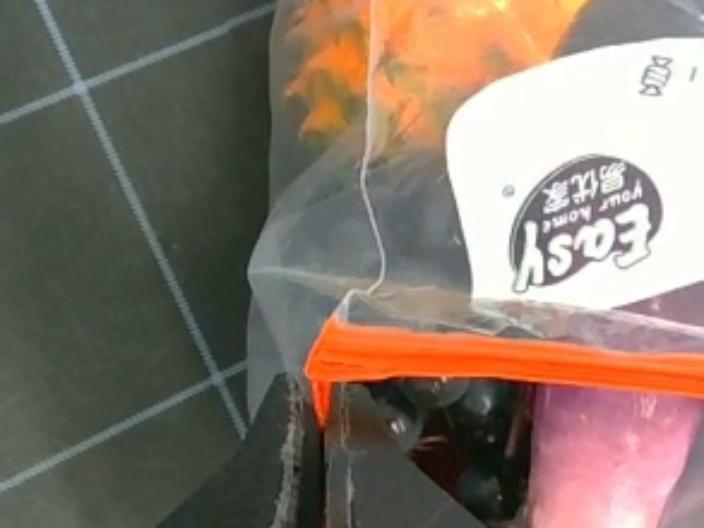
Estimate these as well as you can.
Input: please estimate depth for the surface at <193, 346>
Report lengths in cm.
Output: The surface at <193, 346> sits about 32.4cm away.
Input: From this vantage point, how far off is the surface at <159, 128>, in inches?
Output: Somewhere near 12.6in.
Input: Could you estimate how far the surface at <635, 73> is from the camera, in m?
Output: Roughly 0.176m.
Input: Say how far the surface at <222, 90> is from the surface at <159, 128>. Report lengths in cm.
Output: Somewhere around 2.5cm.
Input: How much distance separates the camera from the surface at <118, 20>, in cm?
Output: About 31.4cm from the camera.
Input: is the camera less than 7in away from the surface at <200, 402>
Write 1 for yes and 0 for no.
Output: 0
